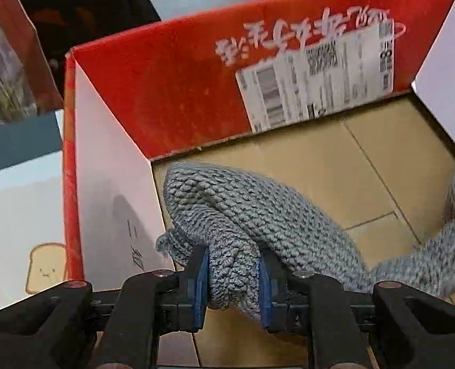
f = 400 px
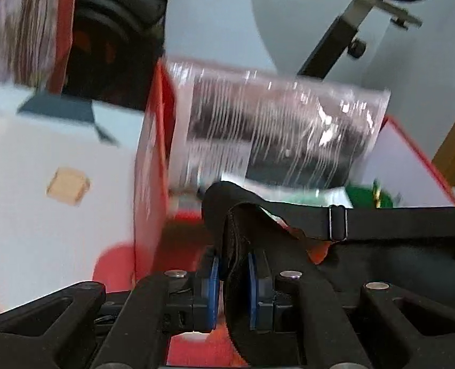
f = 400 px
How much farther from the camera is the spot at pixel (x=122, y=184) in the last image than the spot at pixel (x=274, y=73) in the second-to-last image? 15.1 cm
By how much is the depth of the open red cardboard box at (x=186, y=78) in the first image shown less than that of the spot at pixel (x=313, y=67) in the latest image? 71.9 cm
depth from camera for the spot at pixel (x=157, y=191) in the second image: 26.8 cm
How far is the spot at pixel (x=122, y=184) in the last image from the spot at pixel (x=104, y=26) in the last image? 62.1 cm
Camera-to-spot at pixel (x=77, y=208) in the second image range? 38.2 cm
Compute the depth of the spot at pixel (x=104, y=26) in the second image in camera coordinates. 88.5 cm
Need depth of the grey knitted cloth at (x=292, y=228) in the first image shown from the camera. 15.5 cm
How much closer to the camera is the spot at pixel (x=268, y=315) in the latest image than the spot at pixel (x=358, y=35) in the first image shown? 17.2 cm
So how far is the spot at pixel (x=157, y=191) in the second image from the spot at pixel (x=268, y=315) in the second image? 18.1 cm
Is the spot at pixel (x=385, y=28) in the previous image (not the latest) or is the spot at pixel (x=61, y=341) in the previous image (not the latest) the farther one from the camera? The spot at pixel (x=385, y=28) in the previous image (not the latest)
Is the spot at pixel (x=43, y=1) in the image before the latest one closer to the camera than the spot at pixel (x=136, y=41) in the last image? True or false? True
